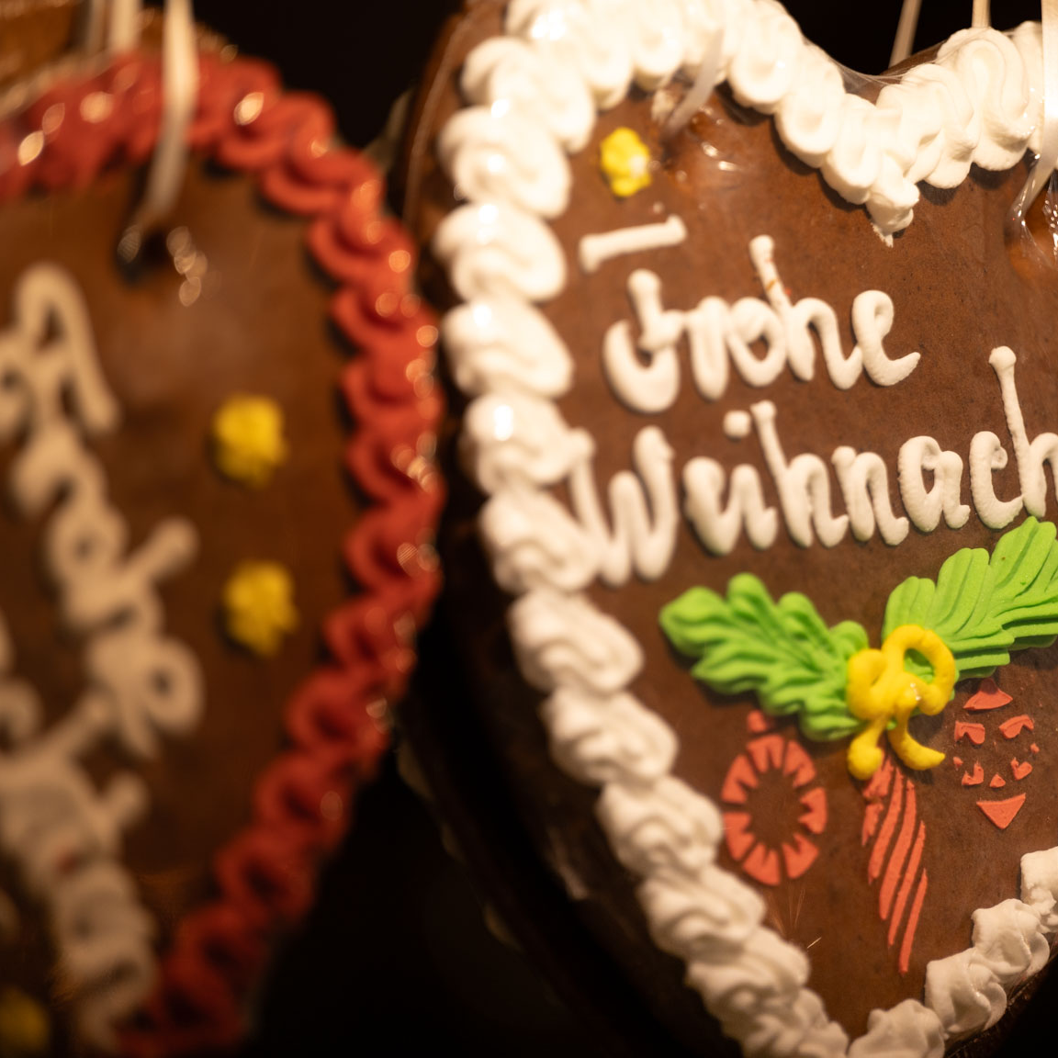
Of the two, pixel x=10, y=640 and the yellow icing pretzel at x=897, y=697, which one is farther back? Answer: The yellow icing pretzel at x=897, y=697
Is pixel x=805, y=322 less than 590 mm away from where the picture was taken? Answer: Yes
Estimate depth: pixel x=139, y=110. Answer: 301 mm
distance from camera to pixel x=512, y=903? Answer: 342 mm
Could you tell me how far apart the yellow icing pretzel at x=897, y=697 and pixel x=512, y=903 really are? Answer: 70 mm
